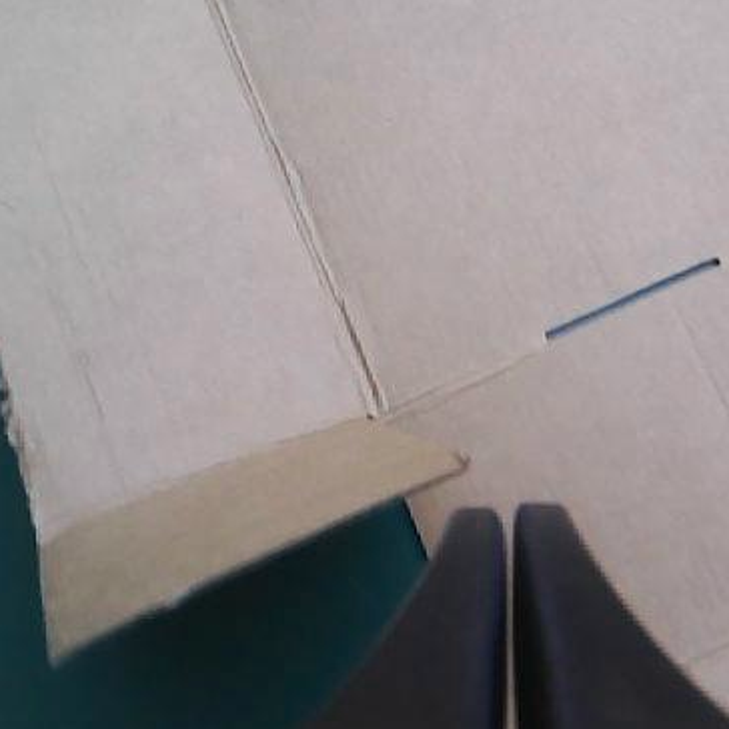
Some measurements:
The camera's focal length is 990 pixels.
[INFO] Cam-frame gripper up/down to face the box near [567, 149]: up
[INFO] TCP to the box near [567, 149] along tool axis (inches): 9
